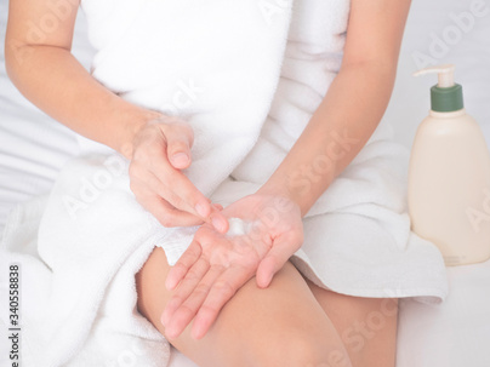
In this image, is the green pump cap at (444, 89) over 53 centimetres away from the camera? Yes.
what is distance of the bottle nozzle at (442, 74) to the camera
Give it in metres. 1.130 metres.
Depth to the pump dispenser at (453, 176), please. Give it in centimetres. 114.6 centimetres.
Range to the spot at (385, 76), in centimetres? 120.0 centimetres.
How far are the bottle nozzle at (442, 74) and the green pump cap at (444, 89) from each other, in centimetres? 1.5 centimetres.
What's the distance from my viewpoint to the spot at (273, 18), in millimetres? 1146 millimetres.
